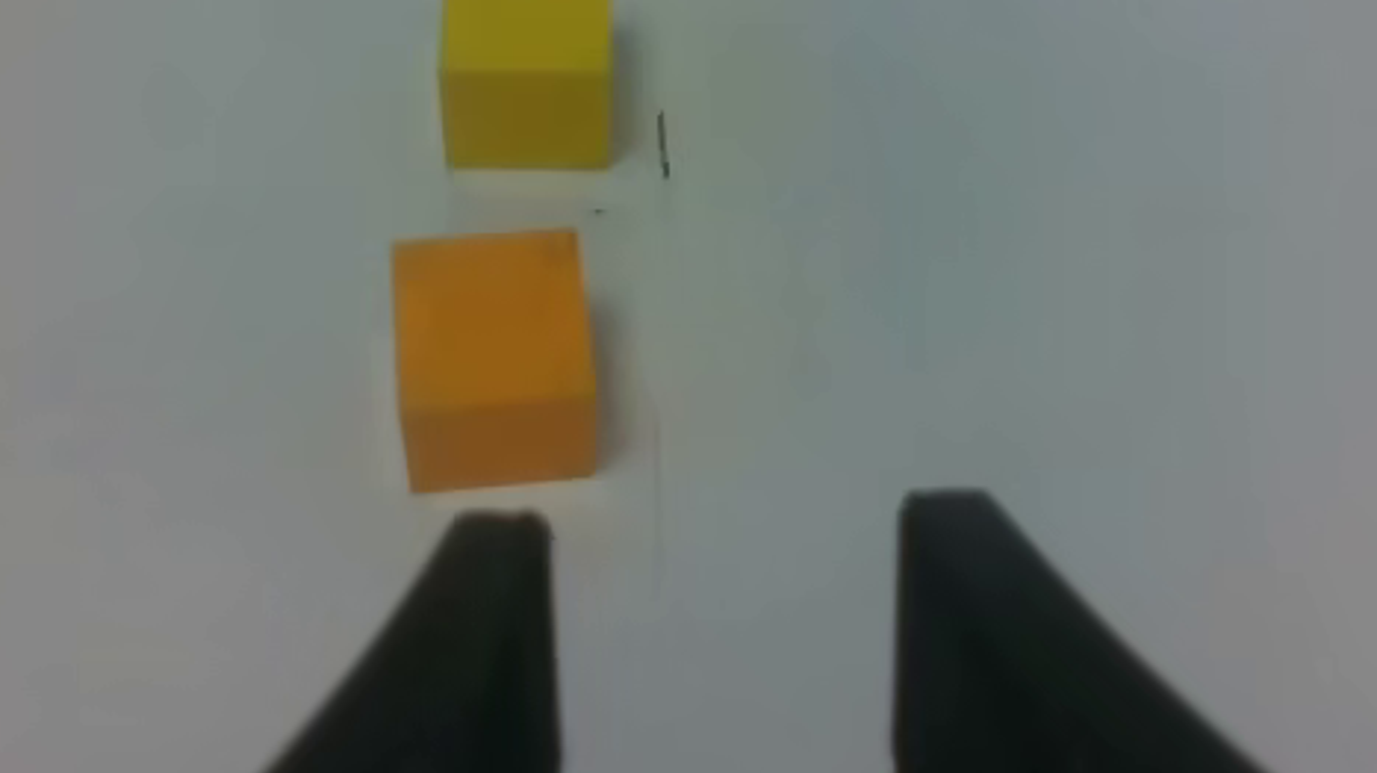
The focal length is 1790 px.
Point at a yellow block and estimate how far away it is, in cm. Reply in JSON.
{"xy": [529, 51], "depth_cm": 39.8}
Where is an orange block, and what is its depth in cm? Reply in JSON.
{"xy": [490, 355], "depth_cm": 35.9}
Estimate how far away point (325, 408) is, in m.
0.384
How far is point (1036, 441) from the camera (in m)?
0.388
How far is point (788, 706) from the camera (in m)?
0.349
